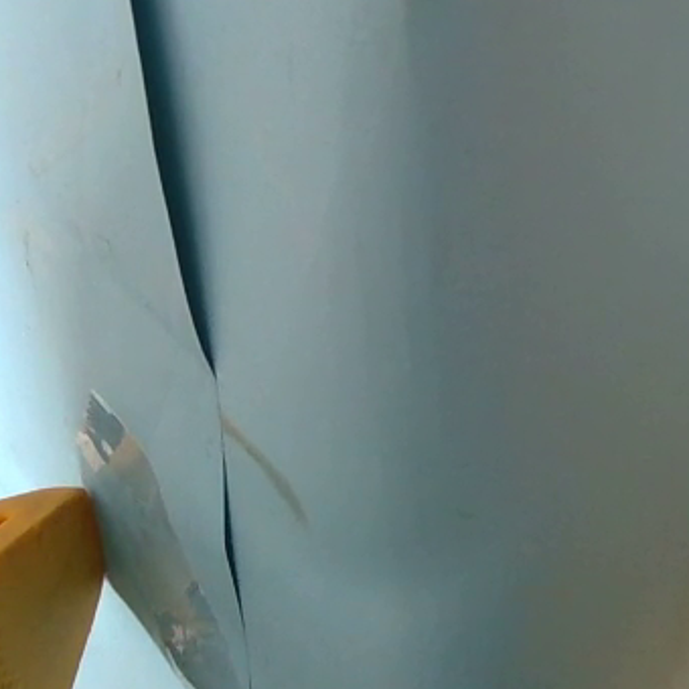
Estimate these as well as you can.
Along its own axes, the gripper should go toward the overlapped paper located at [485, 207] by 3 mm right and 47 mm up.
